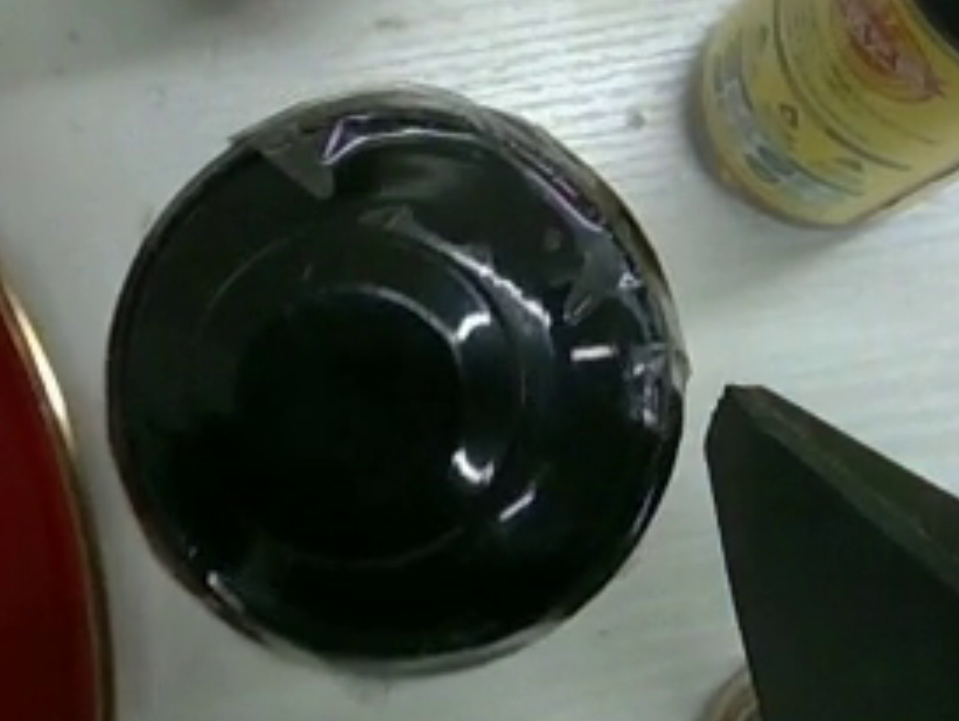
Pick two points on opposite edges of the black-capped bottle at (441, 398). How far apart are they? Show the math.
True size ≈ 5.3 cm
Opposite edges: (125, 286), (666, 479)
Size in the image = sqrt((666 - 125)^2 + (479 - 286)^2) = 574 px
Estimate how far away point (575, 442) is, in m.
0.119
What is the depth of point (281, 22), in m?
0.248
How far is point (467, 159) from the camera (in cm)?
12.4
